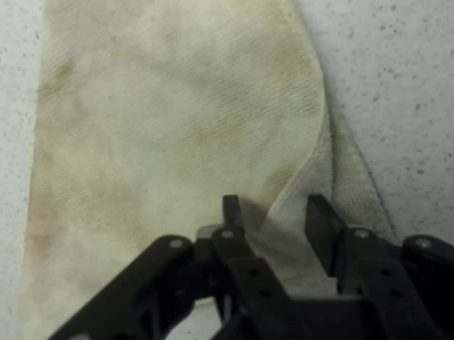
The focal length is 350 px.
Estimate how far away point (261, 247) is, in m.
0.181
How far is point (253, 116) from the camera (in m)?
0.166
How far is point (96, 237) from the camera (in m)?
0.216
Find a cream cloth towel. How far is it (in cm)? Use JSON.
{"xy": [184, 121], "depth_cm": 17.6}
